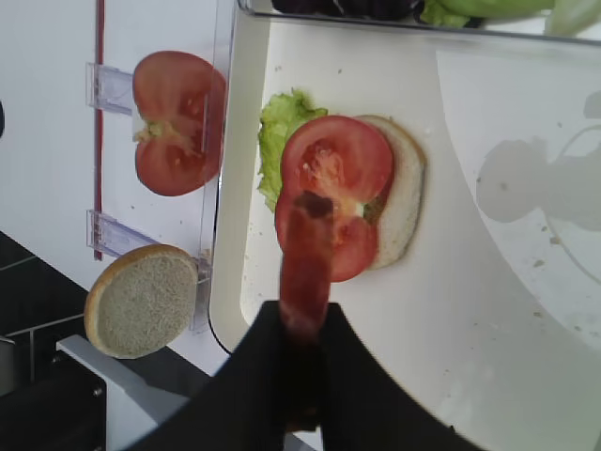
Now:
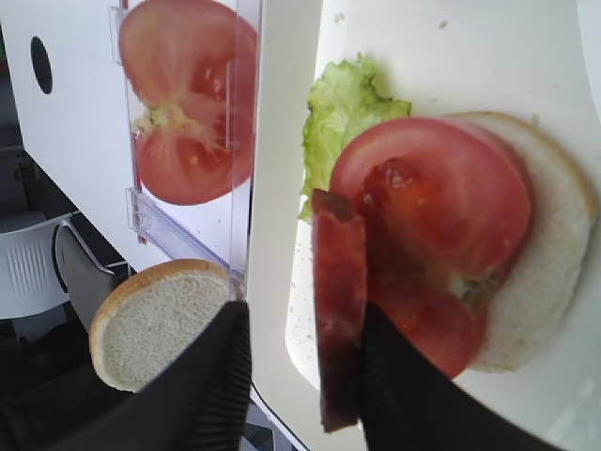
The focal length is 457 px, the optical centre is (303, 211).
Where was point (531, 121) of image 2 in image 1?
[389, 119]
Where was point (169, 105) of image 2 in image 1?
[163, 122]
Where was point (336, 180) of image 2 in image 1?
[285, 157]
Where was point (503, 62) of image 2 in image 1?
[373, 89]
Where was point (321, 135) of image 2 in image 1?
[270, 139]
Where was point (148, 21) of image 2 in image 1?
[154, 66]
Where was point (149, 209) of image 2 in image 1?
[111, 224]
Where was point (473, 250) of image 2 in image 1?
[365, 185]
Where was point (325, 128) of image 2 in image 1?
[272, 134]
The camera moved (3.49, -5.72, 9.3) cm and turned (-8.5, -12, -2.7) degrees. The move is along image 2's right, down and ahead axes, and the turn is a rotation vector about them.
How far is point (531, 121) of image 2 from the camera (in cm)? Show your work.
In image 1: (389, 119)
Lens distortion: small
Corrected for the turn = (389, 119) rotated by (8.5, 12, 2.7) degrees = (507, 44)
Shift in y = 44 - 121 = -77 px
Pixels from centre = 44 - 211 = -167 px
Depth = (focal length * move down - pixels from centre * move ahead) / shift = (457 * (-5.72) - (-167) * 9.3) / (-77) = (-2614.04 - (-1553.1)) / (-77) = -1060.94 / (-77) = 13.8 cm
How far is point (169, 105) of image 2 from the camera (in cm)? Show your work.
In image 1: (163, 122)
Lens distortion: small
Corrected for the turn = (163, 122) rotated by (8.5, 12, 2.7) degrees = (265, 50)
Shift in x = 265 - 169 = 96 px
Pixels from centre = 265 - 303 = -38 px
Depth = (focal length * move right - pixels from centre * move ahead) / shift = (457 * 3.49 - (-38) * 9.3) / 96 = (1594.93 - (-353.4)) / 96 = 1948.33 / 96 = 20.3 cm
